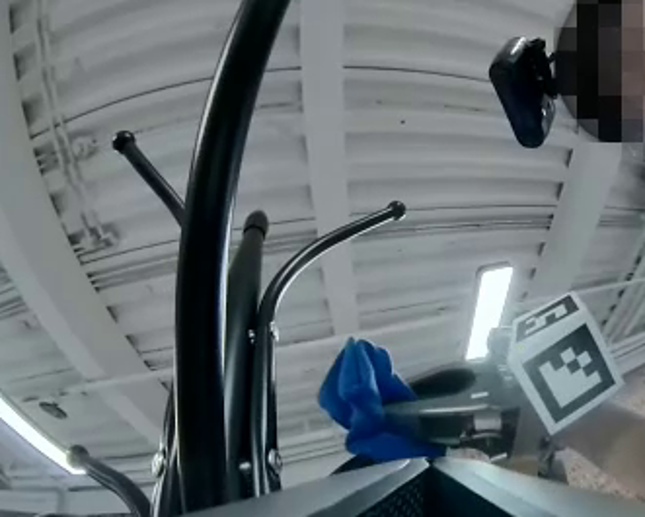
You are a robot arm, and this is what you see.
Find the real distance, not the image one, between the spot at (306, 309) and the pole at (209, 328). Use meters. Answer in JSON.
Answer: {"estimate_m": 1.9}
From where this photo was taken, how far away is the cloth at (363, 395) (meters)? Answer in JSON.
Answer: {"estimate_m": 0.2}
From where this photo was taken, how far away is the spot at (453, 67) (meters)? Answer in JSON.
Answer: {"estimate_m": 1.4}
If you measured straight from the spot at (176, 149) to the cloth at (363, 395) with a ruler, what would you get (meters)? Answer in JSON.
Answer: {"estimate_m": 1.6}
I'm wondering how far the spot at (287, 449) is from the spot at (209, 336). Use meters. Answer in JSON.
Answer: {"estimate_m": 2.6}
How far is the spot at (189, 467) to the spot at (416, 279) (meters)? Answer in JSON.
Answer: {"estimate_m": 2.0}
From where this photo was taken, how far away is the spot at (416, 279) (meters)? Answer in JSON.
Answer: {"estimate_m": 2.0}
If you measured from the camera, how much farther would the spot at (287, 449) be than the spot at (209, 336) (meters)? Answer in JSON.
Answer: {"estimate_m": 2.1}
